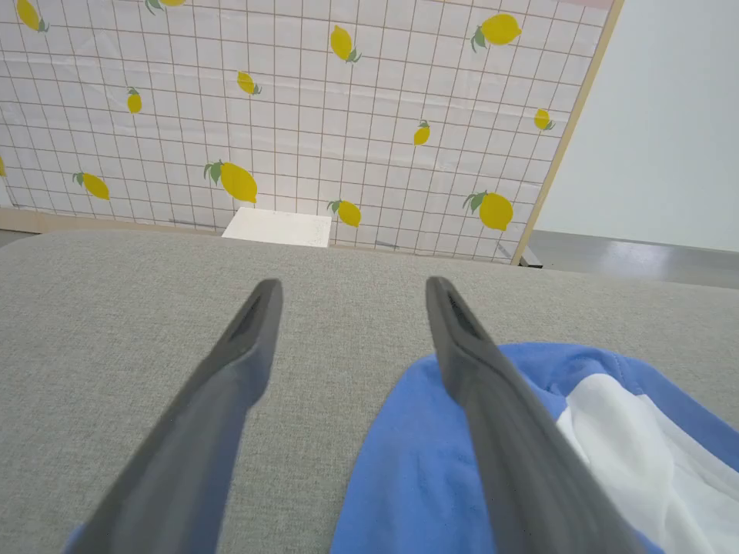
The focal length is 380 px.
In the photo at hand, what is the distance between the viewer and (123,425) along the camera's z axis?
193 mm

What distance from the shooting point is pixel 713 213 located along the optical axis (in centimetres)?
113.5

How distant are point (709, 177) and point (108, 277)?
1416 millimetres

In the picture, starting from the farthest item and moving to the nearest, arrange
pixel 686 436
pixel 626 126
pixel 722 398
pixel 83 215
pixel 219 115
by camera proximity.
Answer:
pixel 626 126, pixel 83 215, pixel 219 115, pixel 722 398, pixel 686 436

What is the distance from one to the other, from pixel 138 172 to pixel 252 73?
0.35m

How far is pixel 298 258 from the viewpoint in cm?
35.8

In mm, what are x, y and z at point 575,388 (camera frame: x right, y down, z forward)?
(122, 66, 234)

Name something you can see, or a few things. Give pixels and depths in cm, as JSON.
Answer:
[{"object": "lemon-patterned screen", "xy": [279, 116], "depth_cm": 74.4}, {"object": "blue cloth", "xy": [409, 470], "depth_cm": 19.0}]

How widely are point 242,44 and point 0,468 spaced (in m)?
0.73

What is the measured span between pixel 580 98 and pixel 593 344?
0.65 m

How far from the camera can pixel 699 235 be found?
46.37 inches

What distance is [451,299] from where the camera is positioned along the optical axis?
3.98 inches

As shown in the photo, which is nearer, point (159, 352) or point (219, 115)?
point (159, 352)

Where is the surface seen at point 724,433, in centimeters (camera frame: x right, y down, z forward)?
(20.2, 8.9, 22.2)

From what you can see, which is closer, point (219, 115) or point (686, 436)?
point (686, 436)

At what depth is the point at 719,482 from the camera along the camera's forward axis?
215mm

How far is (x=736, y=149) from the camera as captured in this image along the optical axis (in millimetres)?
1021

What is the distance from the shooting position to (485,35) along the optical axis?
0.68 metres
